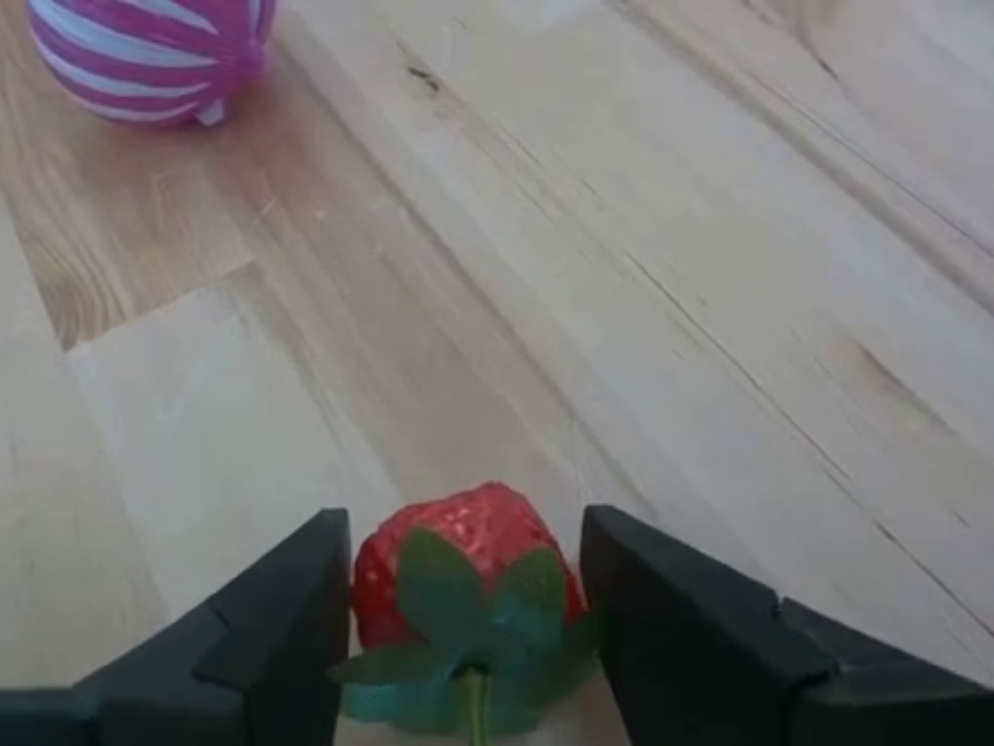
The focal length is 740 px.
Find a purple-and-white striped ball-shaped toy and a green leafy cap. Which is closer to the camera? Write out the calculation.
Purple-and-white striped ball-shaped toy: pixel (151, 57), depth ≈ 14.7 cm
Green leafy cap: pixel (457, 589), depth ≈ 9.3 cm
Comparison: 9.3 < 14.7
Answer: green leafy cap
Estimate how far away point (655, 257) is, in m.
0.148
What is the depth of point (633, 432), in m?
0.130
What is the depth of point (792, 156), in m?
0.157
